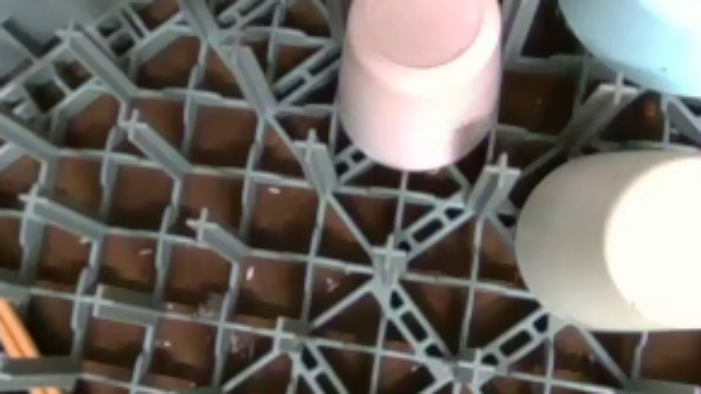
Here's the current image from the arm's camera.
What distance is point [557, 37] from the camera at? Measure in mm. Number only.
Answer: 407
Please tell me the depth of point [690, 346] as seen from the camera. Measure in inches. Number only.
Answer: 14.8
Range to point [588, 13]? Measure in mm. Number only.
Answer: 352
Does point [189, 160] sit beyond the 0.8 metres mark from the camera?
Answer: Nope.
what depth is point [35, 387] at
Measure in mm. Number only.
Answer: 346
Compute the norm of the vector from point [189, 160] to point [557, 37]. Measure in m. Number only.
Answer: 0.193
